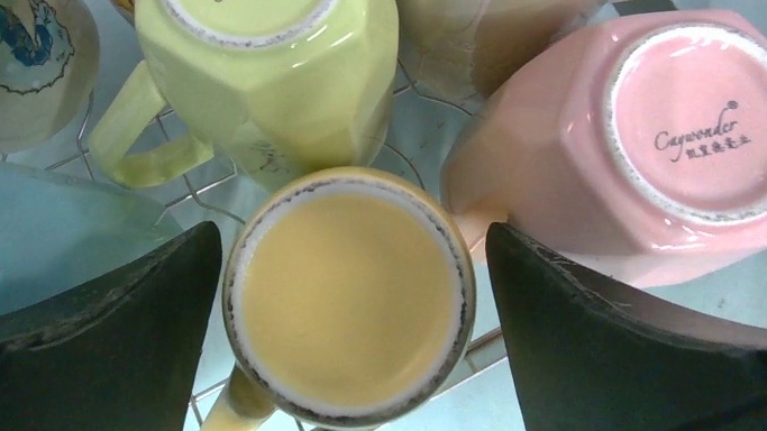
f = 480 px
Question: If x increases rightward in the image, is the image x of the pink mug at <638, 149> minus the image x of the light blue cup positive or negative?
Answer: positive

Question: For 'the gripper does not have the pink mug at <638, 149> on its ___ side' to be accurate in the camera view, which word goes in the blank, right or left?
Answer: left

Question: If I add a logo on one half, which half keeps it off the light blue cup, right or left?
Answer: right

